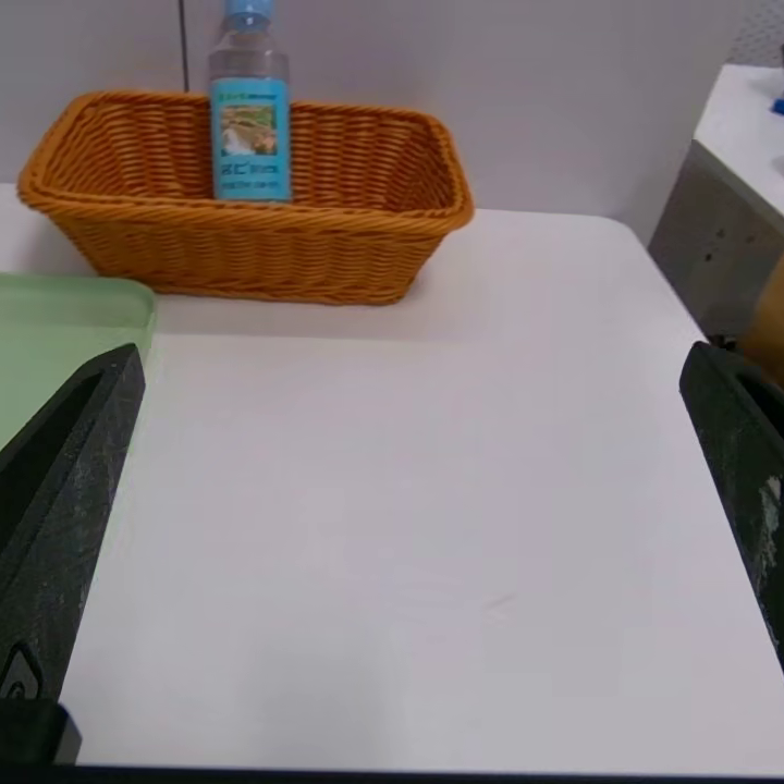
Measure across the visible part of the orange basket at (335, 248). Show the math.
True size ≈ 28.7 cm
Edges: (19, 182), (472, 213)
Size in the image = √((472 - 19)² + (213 - 182)²) = 454 px
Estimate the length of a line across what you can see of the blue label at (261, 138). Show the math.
True size ≈ 5.4 cm
Edges: (213, 140), (289, 138)
Size in the image = √((289 - 213)² + (140 - 138)²) = 76 px
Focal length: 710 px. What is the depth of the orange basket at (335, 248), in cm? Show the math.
Distance from the camera = focal length × true size / size in the image = 710 × 28.7 / 454 = 44.9 cm
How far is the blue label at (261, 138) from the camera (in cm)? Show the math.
Distance from the camera = focal length × true size / size in the image = 710 × 5.4 / 76 = 50.4 cm
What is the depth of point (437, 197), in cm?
51.1
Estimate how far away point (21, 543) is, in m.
0.077
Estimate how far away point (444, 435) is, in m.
0.429
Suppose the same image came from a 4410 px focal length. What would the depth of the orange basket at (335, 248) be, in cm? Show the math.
Distance from the camera = focal length × true size / size in the image = 4410 × 28.7 / 454 = 278.8 cm
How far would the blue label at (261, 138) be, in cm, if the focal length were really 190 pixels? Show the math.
Distance from the camera = focal length × true size / size in the image = 190 × 5.4 / 76 = 13.5 cm
